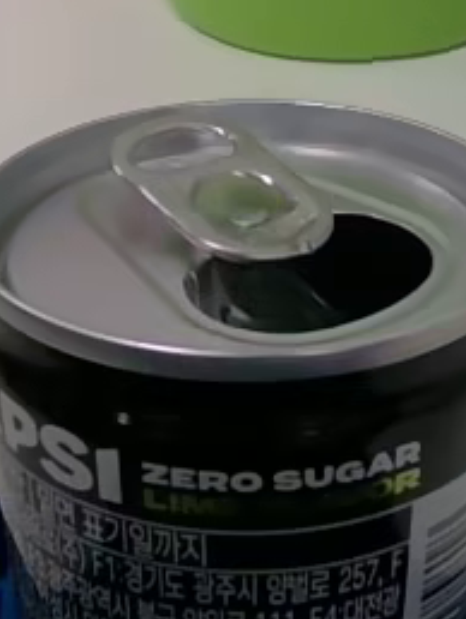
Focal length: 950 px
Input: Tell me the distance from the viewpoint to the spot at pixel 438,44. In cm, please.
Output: 31.6 cm
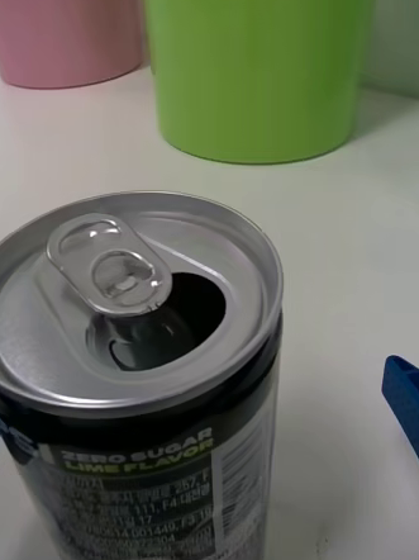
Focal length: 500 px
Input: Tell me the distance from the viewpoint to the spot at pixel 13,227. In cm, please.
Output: 27.5 cm
